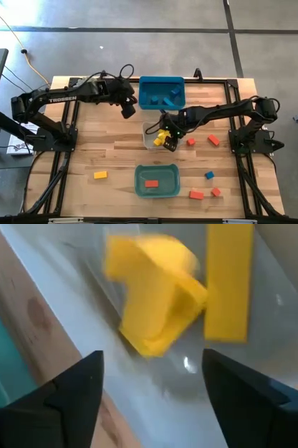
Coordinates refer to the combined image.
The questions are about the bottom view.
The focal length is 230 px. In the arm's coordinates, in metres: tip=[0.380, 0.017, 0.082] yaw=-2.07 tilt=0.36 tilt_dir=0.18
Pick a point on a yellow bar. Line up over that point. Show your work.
Yellow bar: pixel (228, 275)
Where the gripper would land: (165, 340)
Offset right in the picture: about 0.043 m
Offset up in the picture: about 0.045 m
Picture right, in the arm's axes = (cos(yaw), sin(yaw)) = (cos(-2.07), sin(-2.07)) = (-0.479, -0.878)
Picture up, in the arm's axes = (-sin(yaw), cos(yaw)) = (0.878, -0.479)
Move = offset right * picture right + offset up * picture up = 0.043 * (-0.479, -0.878) + 0.045 * (0.878, -0.479) = (0.019, -0.059) m
New position = tip + move = (0.380, 0.017) + (0.019, -0.059) = (0.399, -0.042) m
Distance to move = sqrt(0.019^2 + (-0.059)^2) = 0.062 m
Lined up before moving (within 0.02 m)? 0.062 >= 0.02, so no
